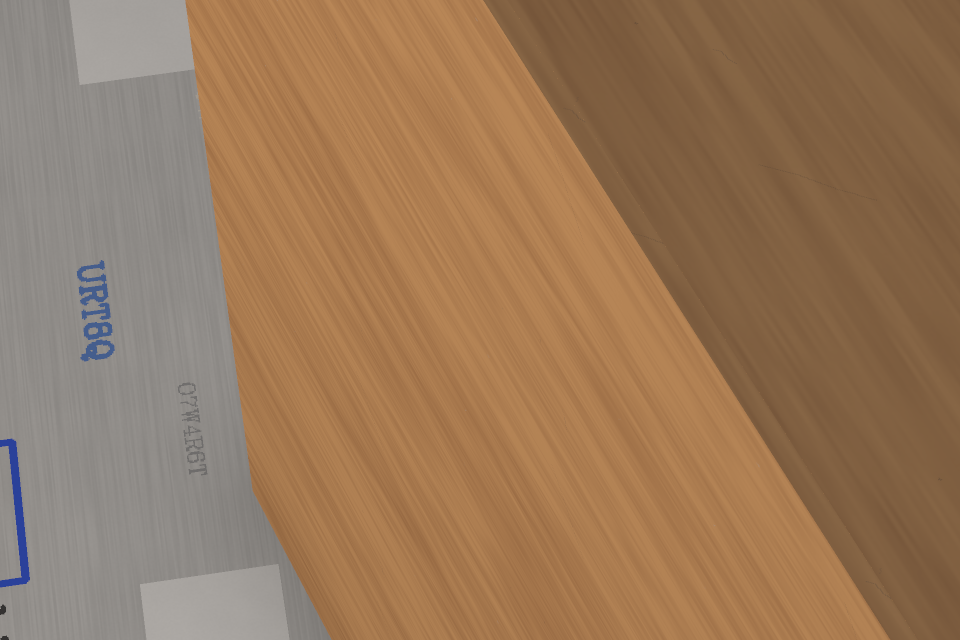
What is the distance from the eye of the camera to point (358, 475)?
0.947m

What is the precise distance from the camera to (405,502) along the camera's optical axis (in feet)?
2.964

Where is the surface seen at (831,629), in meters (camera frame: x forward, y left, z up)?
(0.611, -0.060, -0.053)

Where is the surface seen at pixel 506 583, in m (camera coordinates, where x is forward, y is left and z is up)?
(0.831, -0.006, -0.061)

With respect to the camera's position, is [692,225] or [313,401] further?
[313,401]

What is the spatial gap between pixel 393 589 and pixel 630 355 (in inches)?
12.23

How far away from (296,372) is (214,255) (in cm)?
20.1

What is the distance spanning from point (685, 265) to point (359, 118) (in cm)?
17.9

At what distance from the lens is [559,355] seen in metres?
0.709

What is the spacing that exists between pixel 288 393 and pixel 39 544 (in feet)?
0.476

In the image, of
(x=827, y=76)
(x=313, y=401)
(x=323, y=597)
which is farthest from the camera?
(x=323, y=597)

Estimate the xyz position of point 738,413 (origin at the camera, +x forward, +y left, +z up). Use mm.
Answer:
(614, -44, -16)

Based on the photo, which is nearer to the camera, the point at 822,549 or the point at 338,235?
the point at 822,549

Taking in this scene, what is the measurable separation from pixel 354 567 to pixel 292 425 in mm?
44

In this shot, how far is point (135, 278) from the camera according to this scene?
1.163 m

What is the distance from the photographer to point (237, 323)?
102.8 cm

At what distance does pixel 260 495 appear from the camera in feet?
3.622

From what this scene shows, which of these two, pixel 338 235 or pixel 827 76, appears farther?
pixel 338 235

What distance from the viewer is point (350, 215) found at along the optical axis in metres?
0.837

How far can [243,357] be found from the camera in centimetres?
104.0

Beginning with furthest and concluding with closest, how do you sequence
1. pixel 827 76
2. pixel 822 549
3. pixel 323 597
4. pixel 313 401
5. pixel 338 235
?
pixel 323 597
pixel 313 401
pixel 338 235
pixel 827 76
pixel 822 549

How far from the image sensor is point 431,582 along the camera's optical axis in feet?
2.989

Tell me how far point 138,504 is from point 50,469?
0.031 metres
